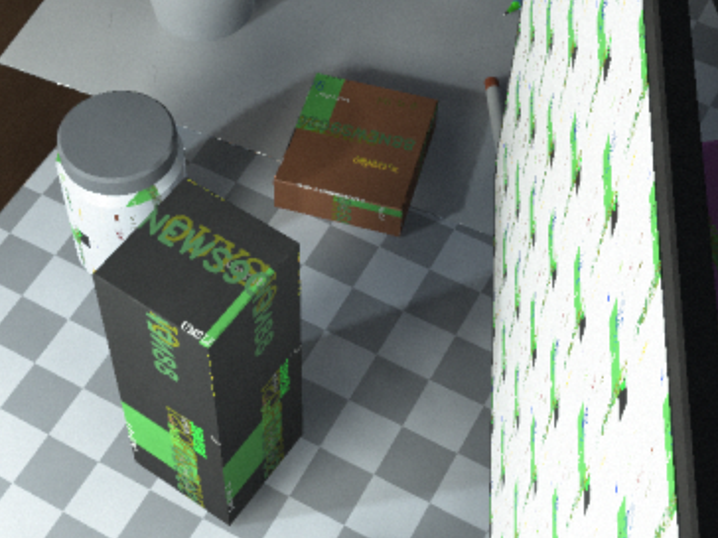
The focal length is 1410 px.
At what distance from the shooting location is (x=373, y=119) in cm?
85.8

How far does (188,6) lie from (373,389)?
28.3 centimetres

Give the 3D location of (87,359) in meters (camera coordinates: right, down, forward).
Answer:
(-0.154, 0.051, 0.791)

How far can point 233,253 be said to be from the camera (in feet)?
2.009

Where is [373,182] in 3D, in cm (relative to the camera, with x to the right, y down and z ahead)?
(0.8, -5.1, 83.1)

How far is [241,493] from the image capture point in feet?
2.383

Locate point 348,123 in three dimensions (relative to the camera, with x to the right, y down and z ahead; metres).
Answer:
(-0.007, -0.089, 0.856)

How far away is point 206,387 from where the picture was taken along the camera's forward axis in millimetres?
618

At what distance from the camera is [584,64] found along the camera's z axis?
16.70 inches

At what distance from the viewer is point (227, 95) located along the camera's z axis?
0.902 metres

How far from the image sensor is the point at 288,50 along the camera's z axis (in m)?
0.925

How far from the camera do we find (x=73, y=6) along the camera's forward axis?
943 mm

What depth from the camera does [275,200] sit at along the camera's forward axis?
2.777 ft
